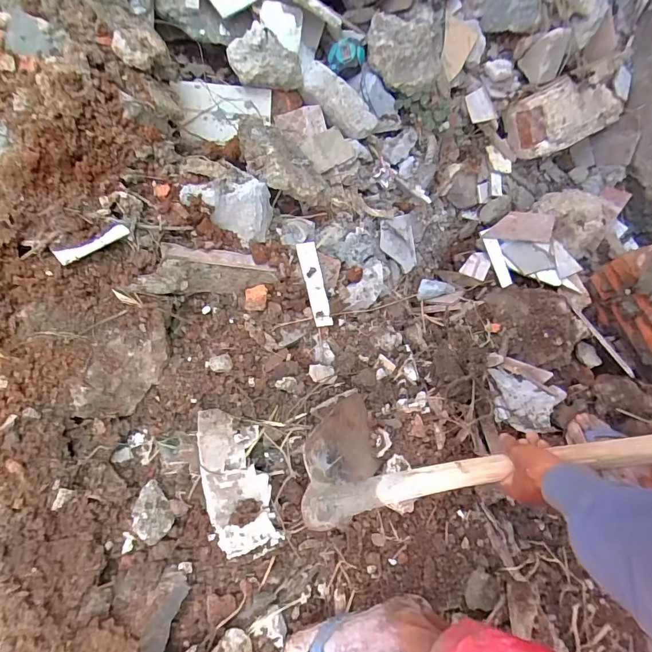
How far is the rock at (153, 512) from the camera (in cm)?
66.7
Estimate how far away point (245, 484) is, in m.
0.692
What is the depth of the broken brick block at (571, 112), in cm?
114.2
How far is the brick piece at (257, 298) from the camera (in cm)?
82.4
